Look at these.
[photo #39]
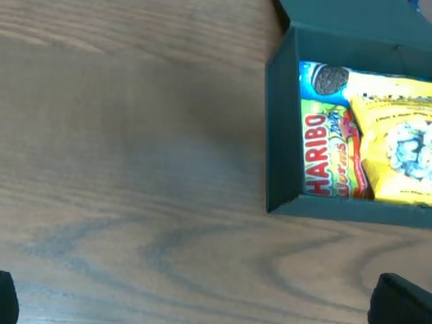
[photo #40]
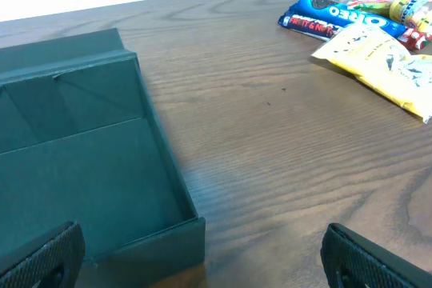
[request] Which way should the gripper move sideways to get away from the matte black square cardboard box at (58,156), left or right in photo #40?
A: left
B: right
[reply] B
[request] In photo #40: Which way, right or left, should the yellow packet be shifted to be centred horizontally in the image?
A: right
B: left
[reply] B
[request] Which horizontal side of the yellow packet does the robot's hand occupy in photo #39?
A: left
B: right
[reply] A
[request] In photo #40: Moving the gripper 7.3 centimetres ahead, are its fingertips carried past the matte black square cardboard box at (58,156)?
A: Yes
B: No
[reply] B
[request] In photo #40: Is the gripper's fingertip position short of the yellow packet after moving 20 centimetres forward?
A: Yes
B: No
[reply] A
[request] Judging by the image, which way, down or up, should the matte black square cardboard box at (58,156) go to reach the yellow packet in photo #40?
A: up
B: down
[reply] A
